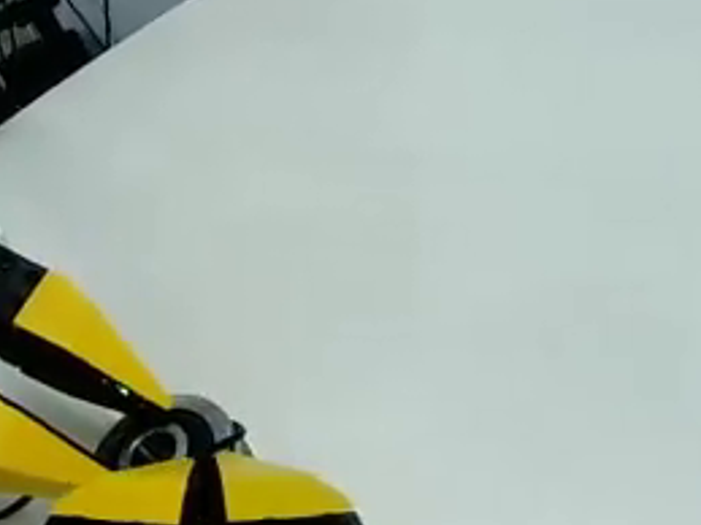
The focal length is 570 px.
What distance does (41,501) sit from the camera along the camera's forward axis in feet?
0.49

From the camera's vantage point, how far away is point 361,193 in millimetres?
230

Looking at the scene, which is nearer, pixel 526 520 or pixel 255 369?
pixel 526 520

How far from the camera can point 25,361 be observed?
13.7 centimetres

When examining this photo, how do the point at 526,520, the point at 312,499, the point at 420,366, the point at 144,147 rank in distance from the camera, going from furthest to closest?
the point at 144,147
the point at 420,366
the point at 526,520
the point at 312,499

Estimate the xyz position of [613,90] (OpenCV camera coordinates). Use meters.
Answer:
(0.122, -0.070, 0.231)

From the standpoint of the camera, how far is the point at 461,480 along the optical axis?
0.13m

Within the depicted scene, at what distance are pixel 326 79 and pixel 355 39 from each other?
0.185 ft

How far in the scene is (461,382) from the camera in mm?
152

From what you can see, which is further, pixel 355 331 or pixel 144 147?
pixel 144 147

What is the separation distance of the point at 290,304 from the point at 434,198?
0.07 m

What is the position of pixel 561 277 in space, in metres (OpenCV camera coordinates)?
(0.066, 0.006, 0.169)

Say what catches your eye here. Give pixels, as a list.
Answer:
- black rubber ring [171, 431]

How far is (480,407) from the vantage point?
14.5cm

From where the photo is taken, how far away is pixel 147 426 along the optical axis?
140 millimetres

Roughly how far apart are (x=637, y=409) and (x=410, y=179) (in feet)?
0.43

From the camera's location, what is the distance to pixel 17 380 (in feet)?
0.64

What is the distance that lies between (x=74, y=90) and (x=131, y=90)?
109 millimetres
